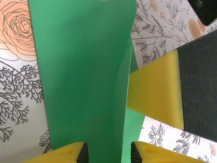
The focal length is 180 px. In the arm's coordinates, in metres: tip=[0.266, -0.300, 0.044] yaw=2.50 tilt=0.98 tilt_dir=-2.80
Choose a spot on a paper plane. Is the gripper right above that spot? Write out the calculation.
Paper plane: at (81, 65)
Spot straight below the gripper: (80, 148)
Error right in the image ≈ -0.003 m
Error up in the image ≈ 0.056 m
Image right, in the arm's axes = (cos(yaw), sin(yaw)) = (cos(2.50), sin(2.50)) = (-0.801, 0.598)
Image up, in the arm's axes = (-sin(yaw), cos(yaw)) = (-0.598, -0.801)
Move = error right * image right + error up * image up = -0.003 * (-0.801, 0.598) + 0.056 * (-0.598, -0.801) = (-0.031, -0.047) m
New position = tip + move = (0.266, -0.300) + (-0.031, -0.047) = (0.235, -0.347) m
Distance to move = sqrt((-0.031)^2 + (-0.047)^2) = 0.056 m
Lined up (within 0.02 m)? 0.056 >= 0.02, so no
